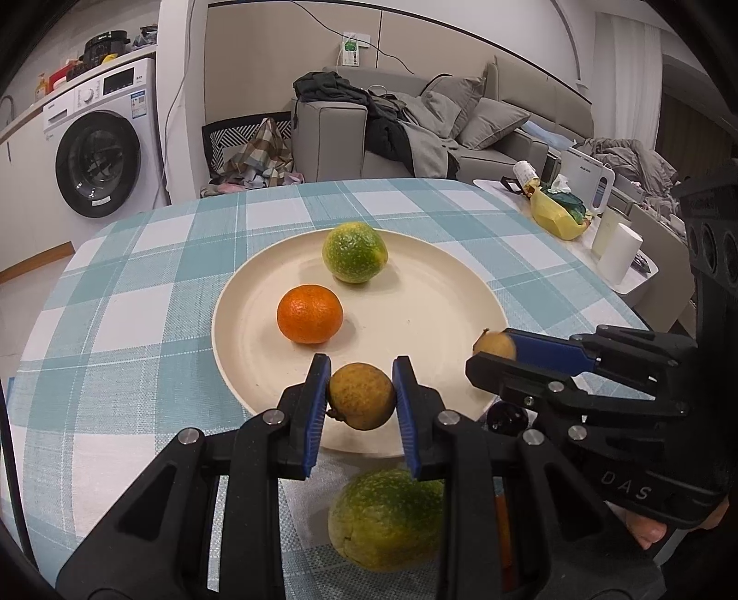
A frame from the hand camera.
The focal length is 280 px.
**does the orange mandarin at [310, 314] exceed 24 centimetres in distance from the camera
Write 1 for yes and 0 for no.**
0

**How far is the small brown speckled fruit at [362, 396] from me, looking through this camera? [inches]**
3.8 inches.

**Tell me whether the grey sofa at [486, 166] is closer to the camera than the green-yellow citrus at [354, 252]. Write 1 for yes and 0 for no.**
0

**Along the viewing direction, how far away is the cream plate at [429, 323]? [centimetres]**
22.1 centimetres.

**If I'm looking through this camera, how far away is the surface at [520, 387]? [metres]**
0.106 metres.

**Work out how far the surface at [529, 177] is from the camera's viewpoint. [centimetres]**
73.3 centimetres.

